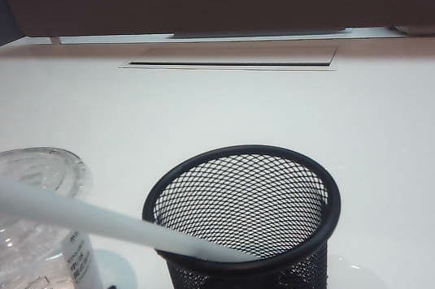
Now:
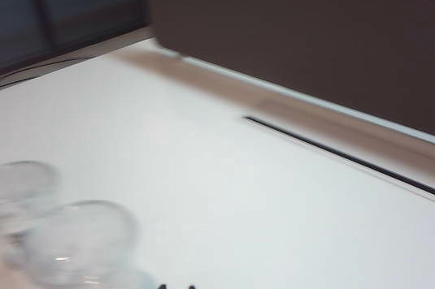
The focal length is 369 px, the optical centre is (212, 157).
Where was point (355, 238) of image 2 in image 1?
[258, 109]
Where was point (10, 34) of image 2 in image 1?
out of view
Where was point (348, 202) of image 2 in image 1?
[245, 90]
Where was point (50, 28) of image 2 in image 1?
out of view
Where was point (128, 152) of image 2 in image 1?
[4, 114]
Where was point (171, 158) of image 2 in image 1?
[56, 107]
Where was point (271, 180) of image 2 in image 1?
[167, 95]
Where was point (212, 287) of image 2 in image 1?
[116, 182]
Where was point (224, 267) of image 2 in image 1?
[127, 164]
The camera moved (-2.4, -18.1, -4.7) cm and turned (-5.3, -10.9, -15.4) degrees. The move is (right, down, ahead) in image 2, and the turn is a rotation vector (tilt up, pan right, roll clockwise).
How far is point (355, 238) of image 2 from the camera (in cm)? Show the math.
Same point in image 1: (258, 109)
Lens distortion: small
Corrected for the turn = (258, 109) rotated by (5.3, 10.9, 15.4) degrees = (349, 96)
Disparity in y = 96 − 238 = -142 px
Pixels from centre = 96 − 157 = -61 px
Depth = (focal length × move down − pixels from centre × move ahead) ÷ disparity = (369 × (-18.1) − (-61) × (-4.7)) ÷ (-142) = (-6678.9 − 286.7) ÷ (-142) = -6965.6 ÷ (-142) = 49.1 cm
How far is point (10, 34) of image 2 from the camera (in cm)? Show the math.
Same point in image 1: out of view, so can't triangulate
Estimated depth ≈ 228.5 cm
